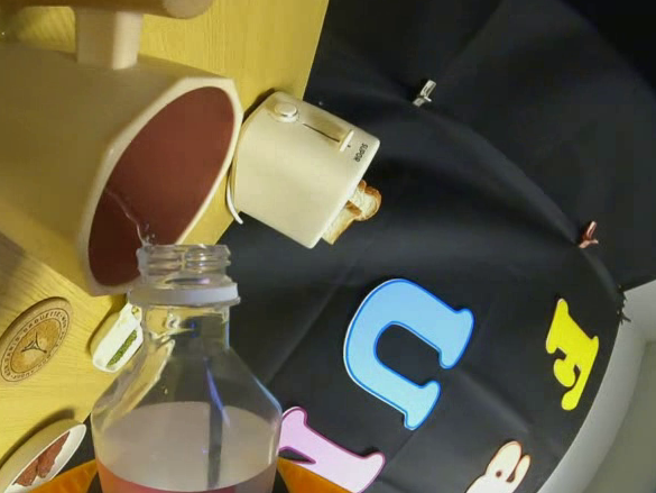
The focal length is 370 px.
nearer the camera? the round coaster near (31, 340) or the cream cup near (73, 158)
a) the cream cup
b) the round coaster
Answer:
a
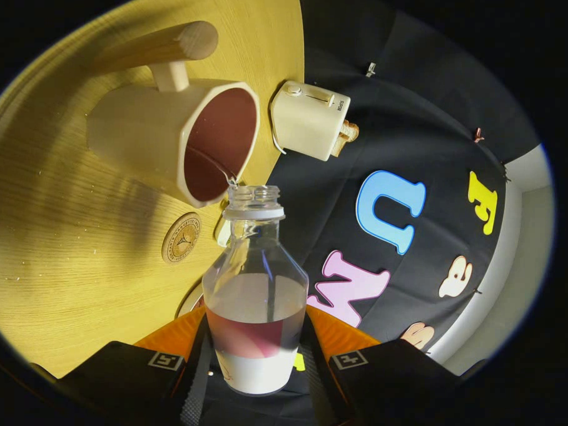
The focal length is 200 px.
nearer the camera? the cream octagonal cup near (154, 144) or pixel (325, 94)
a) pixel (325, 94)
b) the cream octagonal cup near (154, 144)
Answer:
b
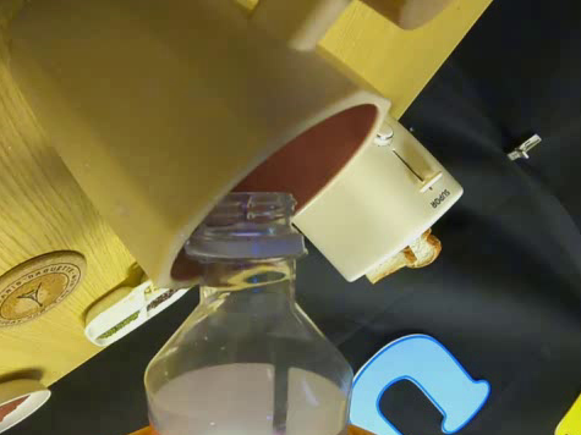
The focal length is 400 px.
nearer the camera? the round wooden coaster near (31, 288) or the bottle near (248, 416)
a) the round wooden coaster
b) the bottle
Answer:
b
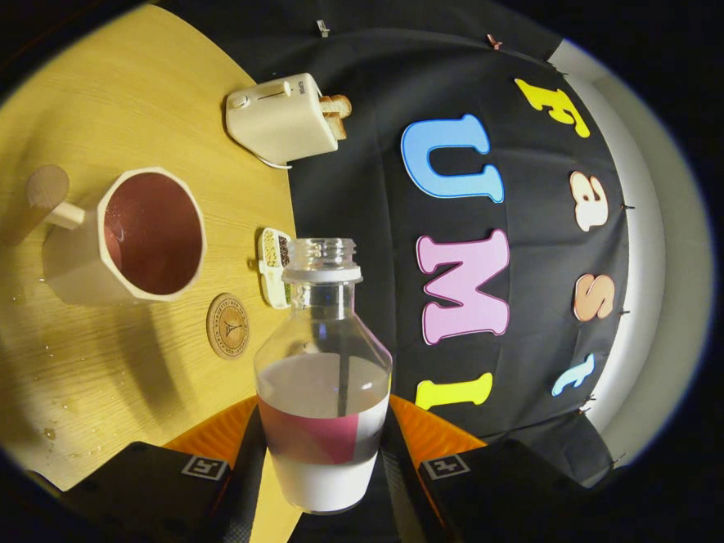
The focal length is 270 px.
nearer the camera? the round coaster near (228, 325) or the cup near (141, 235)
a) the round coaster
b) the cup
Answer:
b
